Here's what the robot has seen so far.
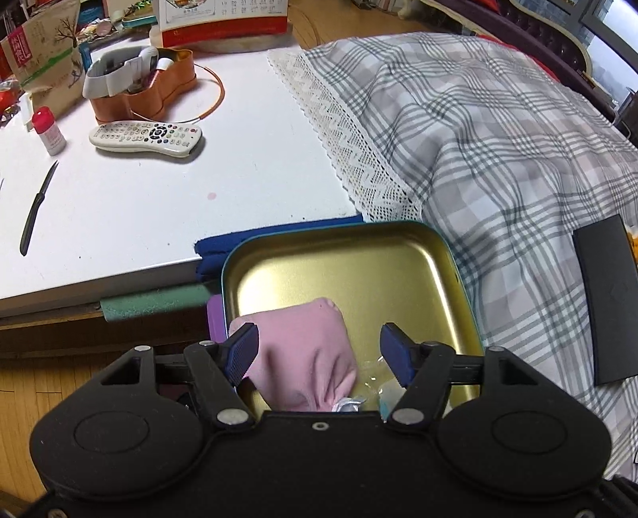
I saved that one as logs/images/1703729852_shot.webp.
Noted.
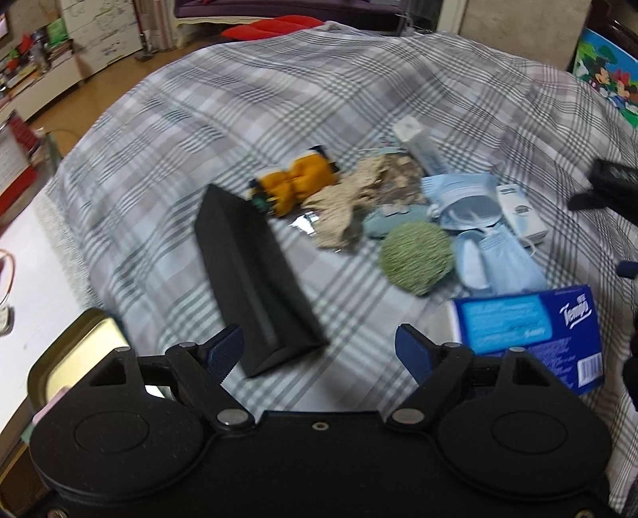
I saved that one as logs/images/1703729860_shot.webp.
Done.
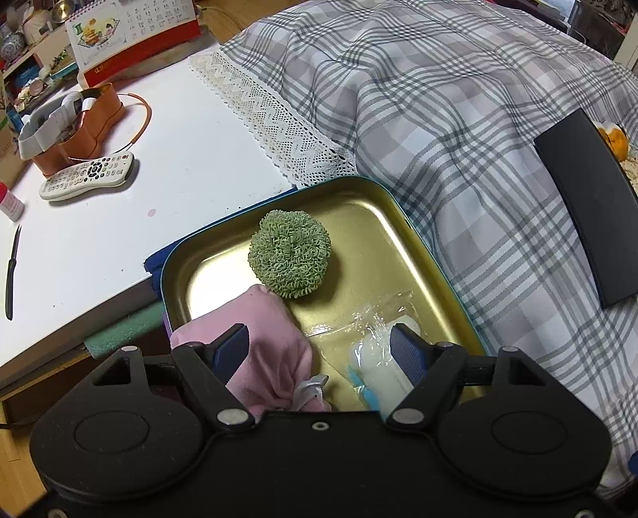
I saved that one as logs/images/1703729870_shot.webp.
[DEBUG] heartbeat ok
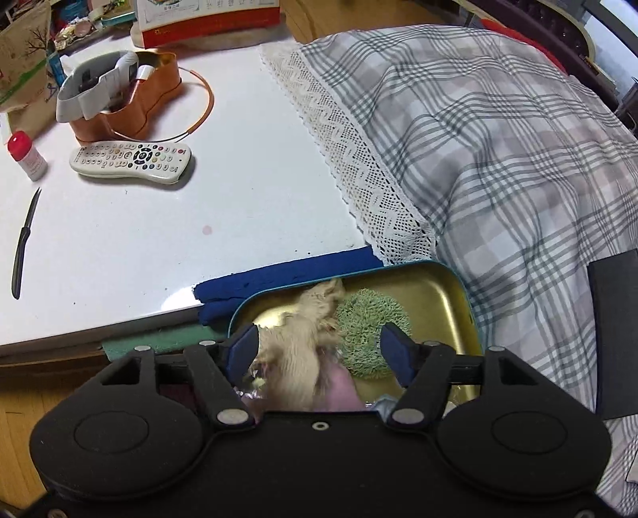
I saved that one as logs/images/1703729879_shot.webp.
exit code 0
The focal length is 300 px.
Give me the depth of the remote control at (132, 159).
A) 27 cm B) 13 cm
A) 27 cm

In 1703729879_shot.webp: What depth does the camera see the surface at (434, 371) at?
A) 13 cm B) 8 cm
B) 8 cm

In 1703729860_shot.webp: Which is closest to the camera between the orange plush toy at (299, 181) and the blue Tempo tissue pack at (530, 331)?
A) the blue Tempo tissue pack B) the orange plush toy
A) the blue Tempo tissue pack

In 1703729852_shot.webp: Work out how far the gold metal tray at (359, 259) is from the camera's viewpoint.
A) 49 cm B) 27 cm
B) 27 cm

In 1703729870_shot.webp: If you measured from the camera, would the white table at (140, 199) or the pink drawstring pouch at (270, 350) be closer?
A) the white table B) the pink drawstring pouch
B) the pink drawstring pouch

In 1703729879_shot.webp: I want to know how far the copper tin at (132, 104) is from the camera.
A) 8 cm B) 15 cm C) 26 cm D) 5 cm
C) 26 cm

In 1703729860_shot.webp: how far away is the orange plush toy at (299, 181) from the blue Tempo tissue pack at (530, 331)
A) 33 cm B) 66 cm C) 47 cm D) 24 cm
D) 24 cm

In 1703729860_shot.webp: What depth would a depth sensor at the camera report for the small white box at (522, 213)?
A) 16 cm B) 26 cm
B) 26 cm

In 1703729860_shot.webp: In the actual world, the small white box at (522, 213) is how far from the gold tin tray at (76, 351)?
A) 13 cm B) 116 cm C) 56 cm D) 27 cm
C) 56 cm

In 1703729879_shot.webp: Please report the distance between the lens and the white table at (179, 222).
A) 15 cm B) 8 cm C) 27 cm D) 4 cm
C) 27 cm

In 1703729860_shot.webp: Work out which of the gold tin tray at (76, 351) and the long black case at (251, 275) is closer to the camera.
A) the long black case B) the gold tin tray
A) the long black case

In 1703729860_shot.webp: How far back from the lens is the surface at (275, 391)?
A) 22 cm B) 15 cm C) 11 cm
A) 22 cm

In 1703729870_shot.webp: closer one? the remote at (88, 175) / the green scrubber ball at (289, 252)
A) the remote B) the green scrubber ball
B) the green scrubber ball

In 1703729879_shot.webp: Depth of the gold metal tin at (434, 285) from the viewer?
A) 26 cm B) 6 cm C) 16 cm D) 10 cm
A) 26 cm

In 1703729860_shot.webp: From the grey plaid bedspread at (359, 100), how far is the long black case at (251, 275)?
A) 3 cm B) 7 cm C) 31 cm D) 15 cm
C) 31 cm

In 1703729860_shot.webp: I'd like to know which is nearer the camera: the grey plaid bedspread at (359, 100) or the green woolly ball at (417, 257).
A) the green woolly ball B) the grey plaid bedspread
A) the green woolly ball

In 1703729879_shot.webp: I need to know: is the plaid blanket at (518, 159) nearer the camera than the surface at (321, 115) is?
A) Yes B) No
A) Yes

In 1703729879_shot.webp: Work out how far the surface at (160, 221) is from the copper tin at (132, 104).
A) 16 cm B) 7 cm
A) 16 cm

